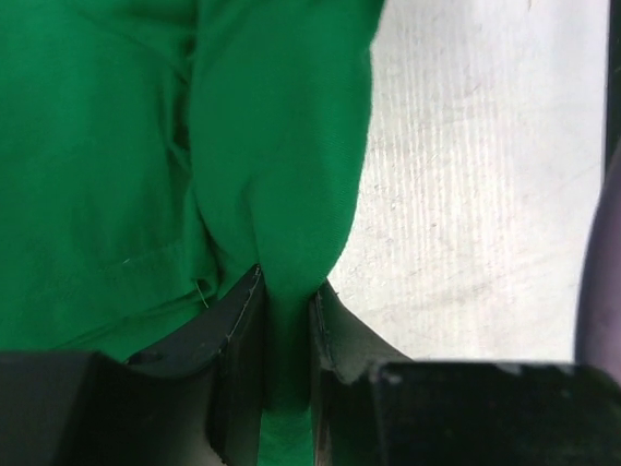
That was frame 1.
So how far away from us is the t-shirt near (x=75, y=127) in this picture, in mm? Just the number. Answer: 149
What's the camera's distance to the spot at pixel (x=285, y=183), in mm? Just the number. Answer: 125
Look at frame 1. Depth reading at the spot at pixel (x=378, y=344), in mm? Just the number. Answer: 83
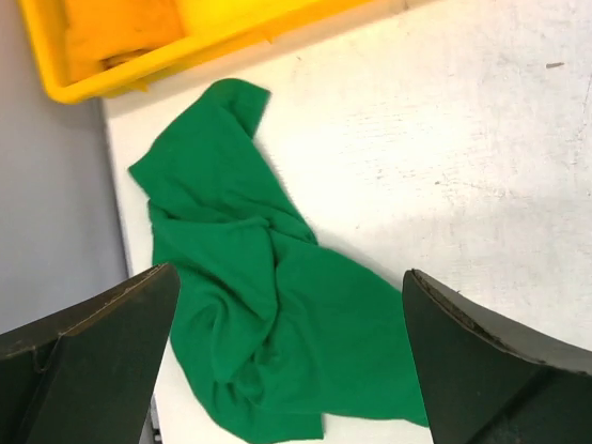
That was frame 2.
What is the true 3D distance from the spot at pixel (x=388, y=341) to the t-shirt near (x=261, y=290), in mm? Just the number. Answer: 117
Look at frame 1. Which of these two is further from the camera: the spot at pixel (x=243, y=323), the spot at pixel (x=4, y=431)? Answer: spot at pixel (x=243, y=323)
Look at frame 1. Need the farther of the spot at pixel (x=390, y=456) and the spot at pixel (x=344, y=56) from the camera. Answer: spot at pixel (x=344, y=56)
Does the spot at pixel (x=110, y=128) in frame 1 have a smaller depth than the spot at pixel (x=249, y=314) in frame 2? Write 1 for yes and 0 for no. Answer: 1
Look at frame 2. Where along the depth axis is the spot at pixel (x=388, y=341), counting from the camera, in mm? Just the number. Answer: 354
